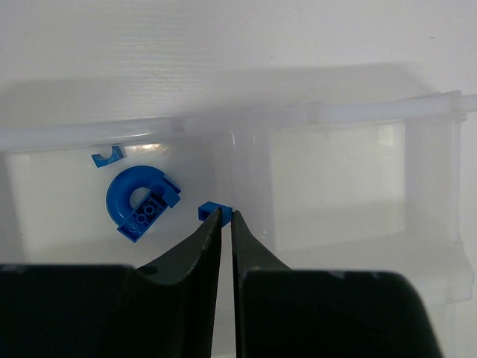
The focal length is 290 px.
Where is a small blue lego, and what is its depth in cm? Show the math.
Location: (133, 220)
Endpoints: (114, 220), (163, 174)
Apparent size = √((163 − 114)² + (220 − 174)²) = 67 px
Physical size ≈ 4.6 cm
Distance = focal length × physical size / apparent size = 290 × 4.6 / 67 = 19.9 cm
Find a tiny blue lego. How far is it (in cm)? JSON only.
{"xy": [204, 209], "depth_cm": 19.8}
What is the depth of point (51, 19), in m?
0.19
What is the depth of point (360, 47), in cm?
23.0
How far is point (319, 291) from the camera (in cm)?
3.3
